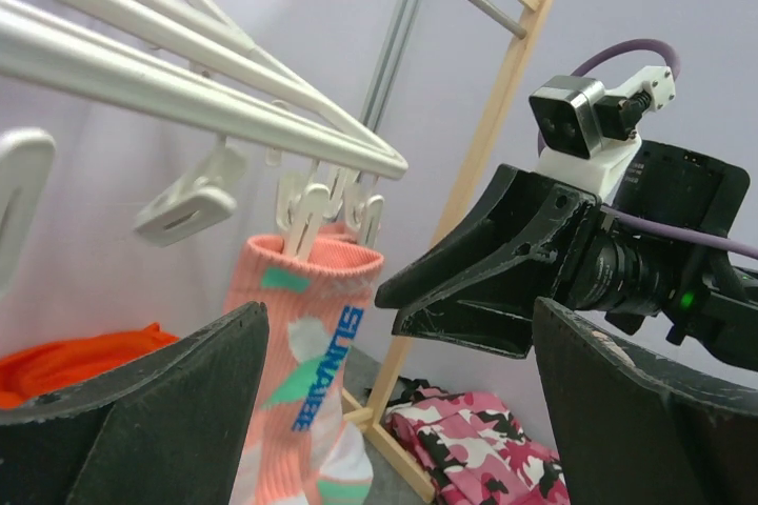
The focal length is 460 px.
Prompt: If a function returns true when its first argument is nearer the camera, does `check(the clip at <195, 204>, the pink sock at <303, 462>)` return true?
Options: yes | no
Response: yes

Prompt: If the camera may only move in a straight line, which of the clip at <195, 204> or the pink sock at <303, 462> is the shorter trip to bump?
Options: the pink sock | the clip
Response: the clip

